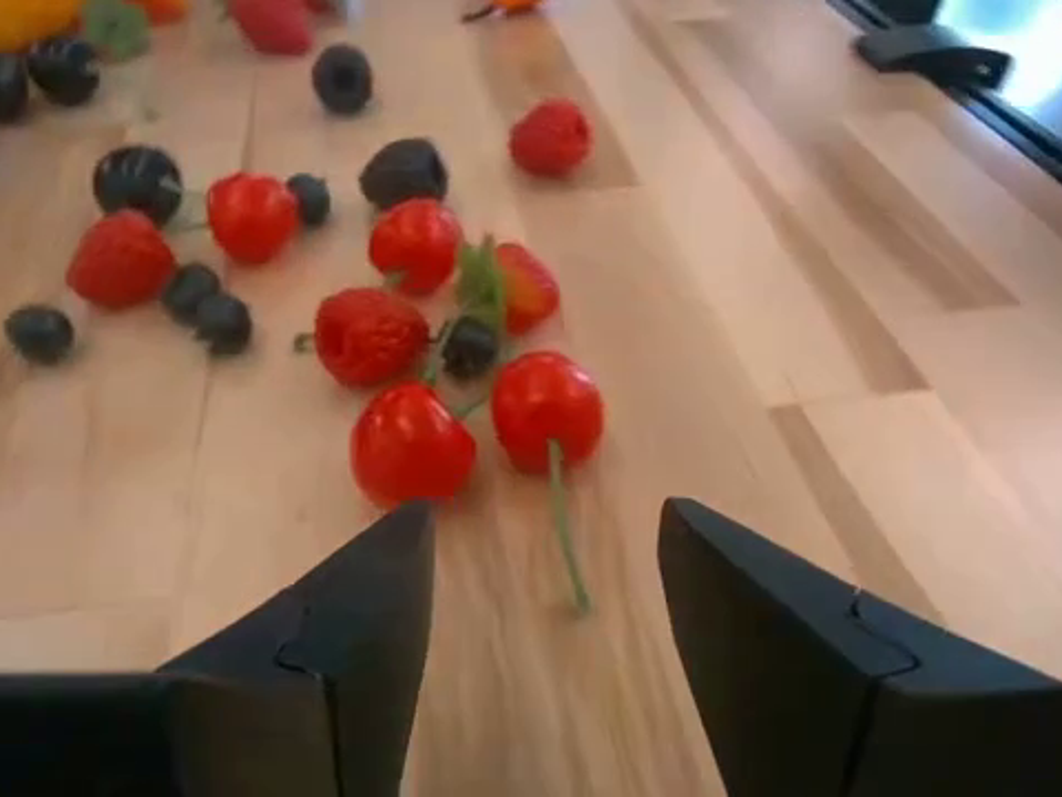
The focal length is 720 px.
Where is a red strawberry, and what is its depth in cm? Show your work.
Position in the image: (122, 264)
Edge pixels: (87, 298), (156, 230)
Size in pixels = sqrt((156 - 87)^2 + (298 - 230)^2) = 97 px
Real size: about 2.5 cm
Depth = focal length * real size / size in pixels = 720 * 2.5 / 97 = 18.6 cm
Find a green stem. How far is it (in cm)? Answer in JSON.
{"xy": [556, 446], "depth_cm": 14.6}
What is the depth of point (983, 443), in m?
0.163
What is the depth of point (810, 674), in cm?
6.6
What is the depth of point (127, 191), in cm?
20.6
